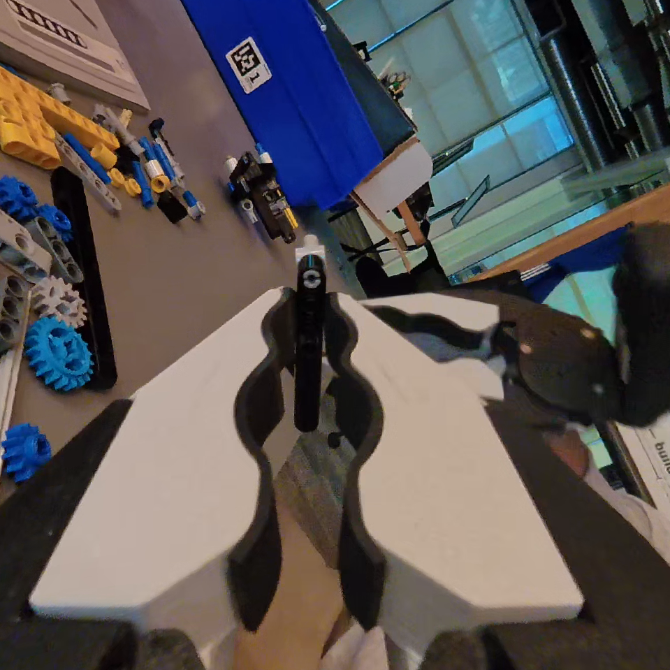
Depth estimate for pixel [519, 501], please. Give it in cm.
7.7

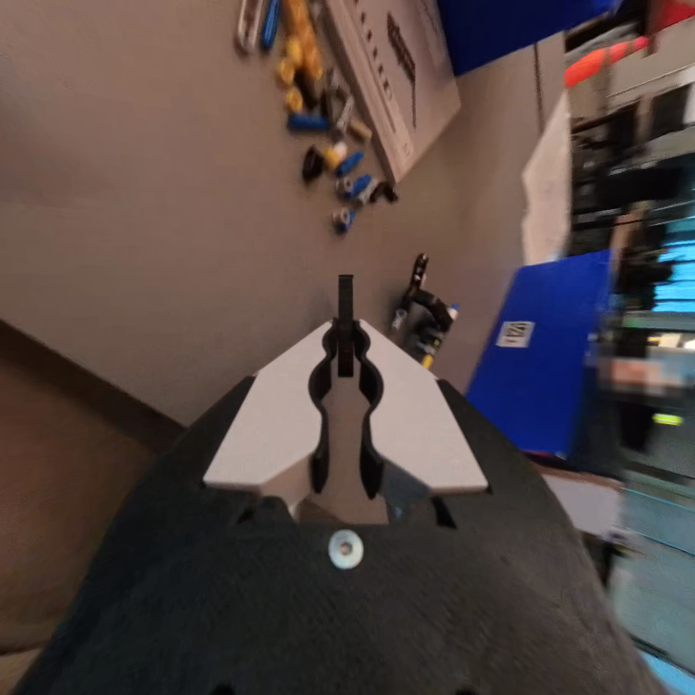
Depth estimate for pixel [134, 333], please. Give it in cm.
10.9

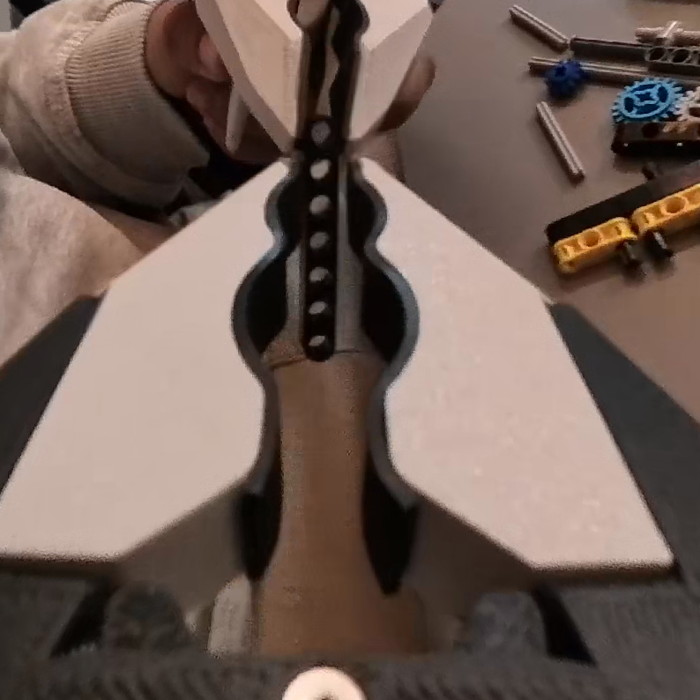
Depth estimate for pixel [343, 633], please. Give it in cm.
21.5

